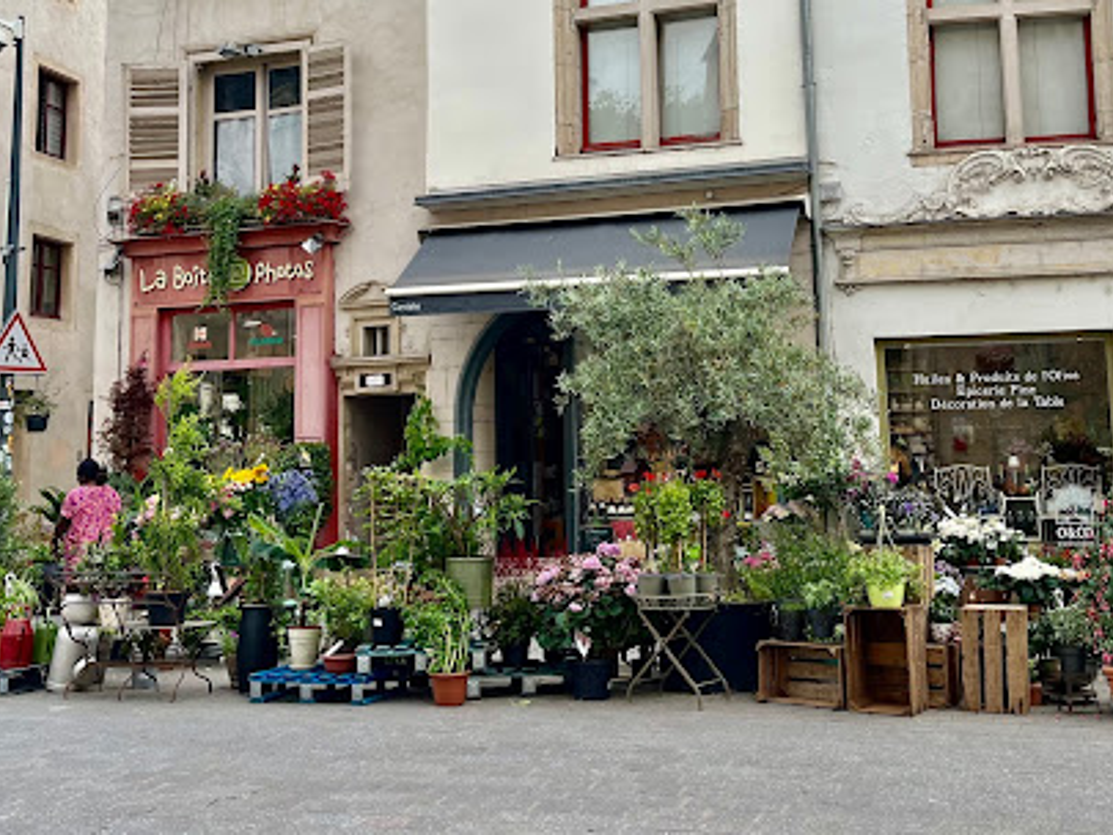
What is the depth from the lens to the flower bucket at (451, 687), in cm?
791.8
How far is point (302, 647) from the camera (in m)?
8.359
